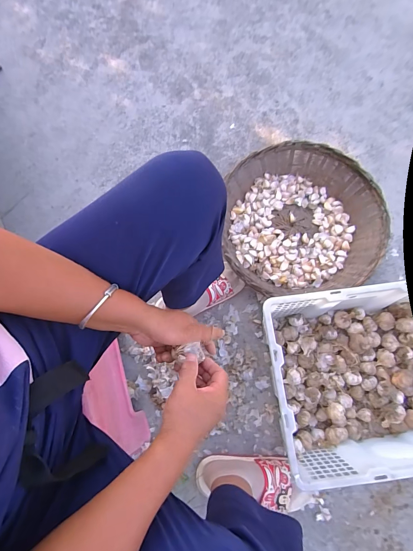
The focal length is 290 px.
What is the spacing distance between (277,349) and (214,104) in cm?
83.2

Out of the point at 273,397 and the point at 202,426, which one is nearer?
the point at 202,426

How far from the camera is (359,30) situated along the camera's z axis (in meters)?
1.14

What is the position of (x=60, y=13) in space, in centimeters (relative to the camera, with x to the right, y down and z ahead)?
(-54.3, -97.7, 108.7)

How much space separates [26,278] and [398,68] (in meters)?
1.40

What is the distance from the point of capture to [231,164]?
36.06 inches

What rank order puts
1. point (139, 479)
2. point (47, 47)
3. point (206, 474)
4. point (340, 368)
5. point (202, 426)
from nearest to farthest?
point (139, 479), point (202, 426), point (206, 474), point (340, 368), point (47, 47)

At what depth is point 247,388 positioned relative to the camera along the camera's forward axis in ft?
2.35

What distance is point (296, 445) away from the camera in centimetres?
63.0

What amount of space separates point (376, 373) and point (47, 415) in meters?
0.70

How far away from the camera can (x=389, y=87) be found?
1.02 meters

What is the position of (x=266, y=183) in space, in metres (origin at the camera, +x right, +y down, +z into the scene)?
(0.175, -0.270, 0.855)

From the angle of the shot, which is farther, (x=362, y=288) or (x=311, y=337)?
(x=311, y=337)

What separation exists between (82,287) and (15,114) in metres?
0.97

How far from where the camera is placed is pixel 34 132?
0.93 meters

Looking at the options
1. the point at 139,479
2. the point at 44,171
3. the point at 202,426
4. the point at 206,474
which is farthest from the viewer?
the point at 44,171

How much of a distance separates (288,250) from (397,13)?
1134 mm

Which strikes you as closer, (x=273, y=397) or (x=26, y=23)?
(x=273, y=397)

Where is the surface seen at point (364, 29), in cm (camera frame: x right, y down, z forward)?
(62.3, -96.8, 114.6)

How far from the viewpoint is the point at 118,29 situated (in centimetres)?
107.4

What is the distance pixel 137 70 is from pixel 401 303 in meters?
1.12

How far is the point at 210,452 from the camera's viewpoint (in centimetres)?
67.3

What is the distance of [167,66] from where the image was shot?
1.04 m
